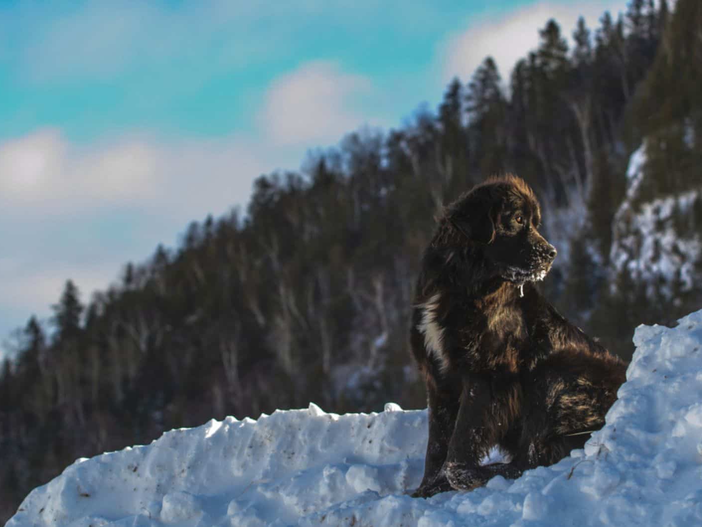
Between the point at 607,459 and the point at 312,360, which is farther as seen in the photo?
the point at 312,360

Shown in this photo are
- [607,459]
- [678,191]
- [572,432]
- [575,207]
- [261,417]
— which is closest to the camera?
[607,459]

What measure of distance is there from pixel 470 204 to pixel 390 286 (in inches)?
2724

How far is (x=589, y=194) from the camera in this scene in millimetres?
61707

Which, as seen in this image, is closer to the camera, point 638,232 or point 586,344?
point 586,344

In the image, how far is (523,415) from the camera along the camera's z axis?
619 cm

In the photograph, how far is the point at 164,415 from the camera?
75.7 meters

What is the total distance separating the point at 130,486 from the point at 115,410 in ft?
245

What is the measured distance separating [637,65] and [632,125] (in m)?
17.6

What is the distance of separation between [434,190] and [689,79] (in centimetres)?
2450

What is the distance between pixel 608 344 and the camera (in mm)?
43446

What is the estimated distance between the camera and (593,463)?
192 inches

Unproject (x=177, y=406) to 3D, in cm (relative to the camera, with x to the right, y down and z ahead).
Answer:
(-1592, 1311, 7294)

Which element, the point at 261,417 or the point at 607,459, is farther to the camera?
the point at 261,417

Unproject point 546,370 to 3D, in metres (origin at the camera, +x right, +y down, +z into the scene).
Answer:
(1.50, 0.82, 6.15)

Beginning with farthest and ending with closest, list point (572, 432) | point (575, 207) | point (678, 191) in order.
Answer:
point (575, 207) → point (678, 191) → point (572, 432)

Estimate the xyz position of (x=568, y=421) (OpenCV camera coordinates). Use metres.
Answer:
(1.62, 1.18, 5.98)

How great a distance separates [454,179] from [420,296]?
69.4m

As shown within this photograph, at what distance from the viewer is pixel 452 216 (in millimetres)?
6459

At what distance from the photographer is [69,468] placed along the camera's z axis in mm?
7439

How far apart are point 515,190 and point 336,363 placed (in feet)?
217

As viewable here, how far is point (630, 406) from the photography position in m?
5.25

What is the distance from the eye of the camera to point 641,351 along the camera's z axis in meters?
5.93
